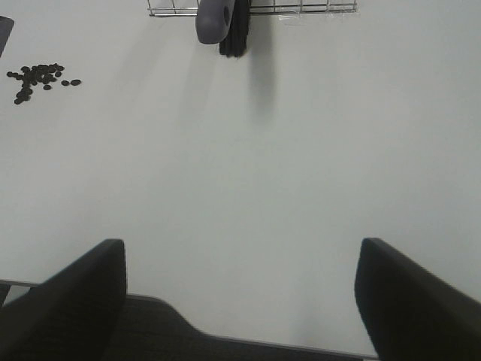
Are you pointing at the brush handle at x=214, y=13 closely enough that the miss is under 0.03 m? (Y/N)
N

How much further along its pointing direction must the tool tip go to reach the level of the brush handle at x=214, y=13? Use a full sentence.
Projected onto the approach axis, the distance from the fingertips to the brush handle at x=214, y=13 comes to 261 mm.

